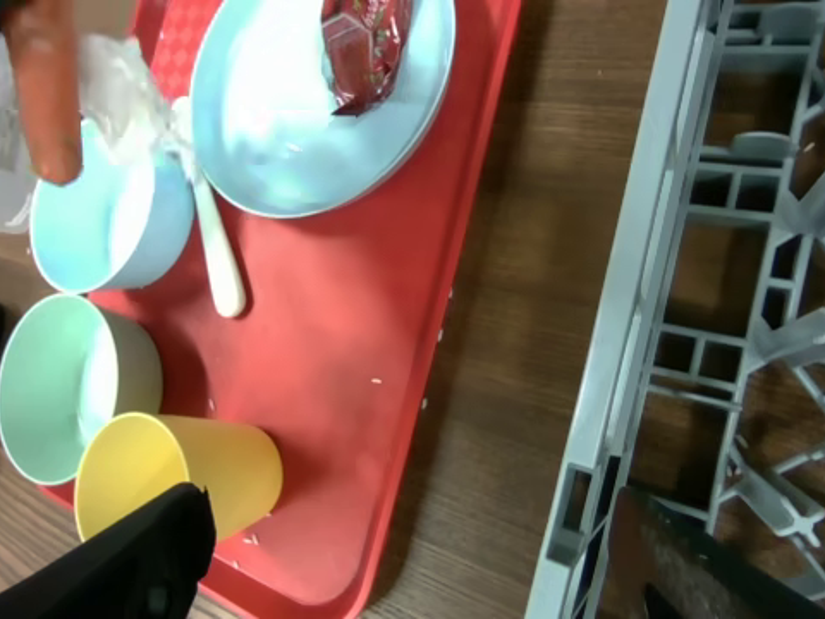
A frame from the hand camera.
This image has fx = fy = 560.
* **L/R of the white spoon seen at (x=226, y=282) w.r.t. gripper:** Left
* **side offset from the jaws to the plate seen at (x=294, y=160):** Left 71 mm
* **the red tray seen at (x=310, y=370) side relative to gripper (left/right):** Left
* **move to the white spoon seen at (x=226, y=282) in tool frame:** Left 113 mm, down 58 mm and forward 248 mm
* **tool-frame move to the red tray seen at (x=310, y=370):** Left 56 mm, down 96 mm and forward 206 mm
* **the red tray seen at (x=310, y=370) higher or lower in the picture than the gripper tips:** Higher
